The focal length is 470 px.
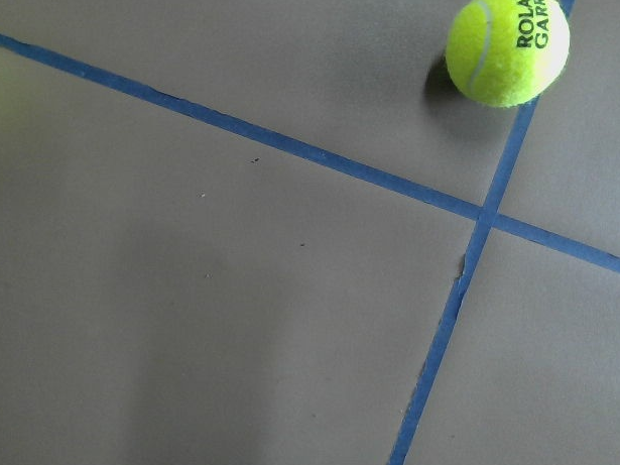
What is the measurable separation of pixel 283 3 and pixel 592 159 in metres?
0.23

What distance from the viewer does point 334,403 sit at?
0.32 meters

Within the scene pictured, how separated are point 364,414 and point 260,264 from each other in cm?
12.3

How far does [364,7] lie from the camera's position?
0.31 metres

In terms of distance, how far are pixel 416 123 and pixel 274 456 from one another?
245 millimetres

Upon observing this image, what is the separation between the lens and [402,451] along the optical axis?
0.32m

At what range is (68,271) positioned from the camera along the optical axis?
317mm

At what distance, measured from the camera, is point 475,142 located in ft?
1.02

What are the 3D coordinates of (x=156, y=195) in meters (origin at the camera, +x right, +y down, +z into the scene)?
(-0.103, -0.025, 0.315)

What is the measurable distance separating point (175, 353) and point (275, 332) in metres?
0.07

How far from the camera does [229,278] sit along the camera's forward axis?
316 millimetres

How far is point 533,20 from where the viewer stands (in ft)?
0.81

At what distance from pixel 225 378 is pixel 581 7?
346 millimetres

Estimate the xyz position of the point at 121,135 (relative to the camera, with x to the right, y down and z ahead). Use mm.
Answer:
(-127, -65, 314)

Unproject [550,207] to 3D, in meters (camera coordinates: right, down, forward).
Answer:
(0.162, -0.017, 0.313)

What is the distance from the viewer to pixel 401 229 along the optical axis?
314 millimetres

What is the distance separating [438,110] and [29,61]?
0.28 metres

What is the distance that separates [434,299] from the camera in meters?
0.31
